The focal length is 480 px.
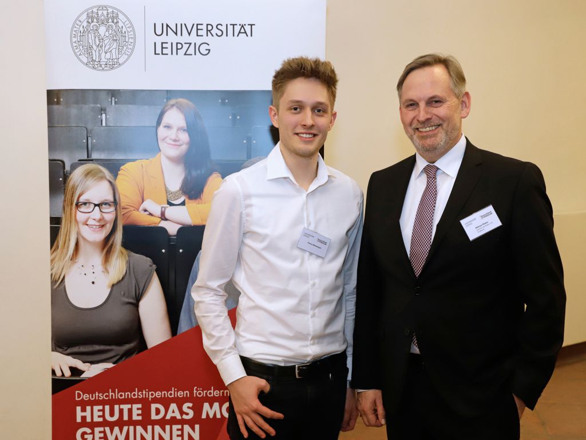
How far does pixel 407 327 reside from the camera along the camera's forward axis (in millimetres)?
1564

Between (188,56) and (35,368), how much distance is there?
6.23 feet

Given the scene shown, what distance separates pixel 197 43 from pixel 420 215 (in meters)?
1.50

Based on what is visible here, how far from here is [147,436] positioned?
8.26 ft

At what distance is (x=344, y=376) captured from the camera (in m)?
1.74

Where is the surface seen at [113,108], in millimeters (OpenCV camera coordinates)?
(-912, -564, 2436)

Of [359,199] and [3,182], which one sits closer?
[359,199]

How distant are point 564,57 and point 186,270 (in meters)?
3.58

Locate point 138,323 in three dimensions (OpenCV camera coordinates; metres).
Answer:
(-0.81, 0.54, 2.52)

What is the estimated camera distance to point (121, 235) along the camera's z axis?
248cm

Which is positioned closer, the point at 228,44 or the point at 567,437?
the point at 228,44

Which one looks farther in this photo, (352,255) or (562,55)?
(562,55)

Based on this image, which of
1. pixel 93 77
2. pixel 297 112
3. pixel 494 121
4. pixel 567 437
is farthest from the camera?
pixel 494 121

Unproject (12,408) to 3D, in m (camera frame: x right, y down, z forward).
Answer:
(-1.56, 1.04, 2.67)

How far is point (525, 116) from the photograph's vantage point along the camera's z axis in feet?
12.9

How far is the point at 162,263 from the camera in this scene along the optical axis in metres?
2.51

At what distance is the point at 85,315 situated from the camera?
248 centimetres

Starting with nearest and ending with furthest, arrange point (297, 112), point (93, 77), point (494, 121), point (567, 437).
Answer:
point (297, 112) → point (93, 77) → point (567, 437) → point (494, 121)

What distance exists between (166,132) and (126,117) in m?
0.21

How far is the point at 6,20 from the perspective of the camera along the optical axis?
261cm

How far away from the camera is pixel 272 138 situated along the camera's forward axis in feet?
8.32

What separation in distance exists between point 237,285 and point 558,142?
3.57 metres

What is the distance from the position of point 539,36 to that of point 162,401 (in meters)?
3.83
